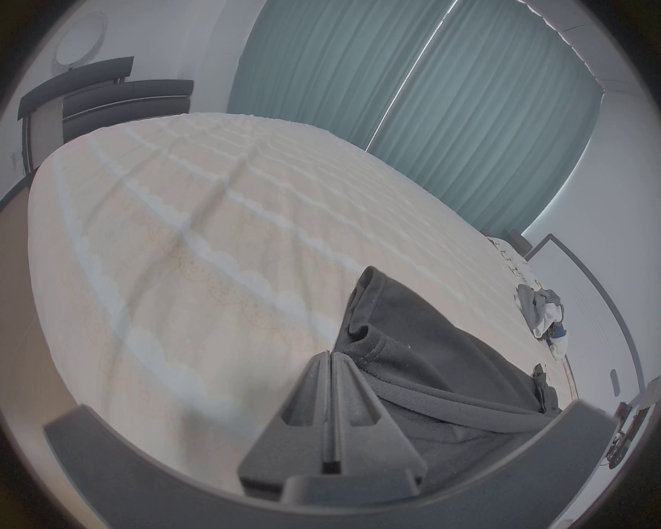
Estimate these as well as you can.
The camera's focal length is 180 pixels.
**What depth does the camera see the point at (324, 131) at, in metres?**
About 0.983 m.

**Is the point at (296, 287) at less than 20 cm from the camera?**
Yes

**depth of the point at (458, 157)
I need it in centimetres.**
113.0 cm from the camera.

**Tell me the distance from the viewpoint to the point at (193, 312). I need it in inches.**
I'd estimate 3.5 in.

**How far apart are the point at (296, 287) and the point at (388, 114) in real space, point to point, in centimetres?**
Just about 165.1 cm.

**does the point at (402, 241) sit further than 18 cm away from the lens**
Yes

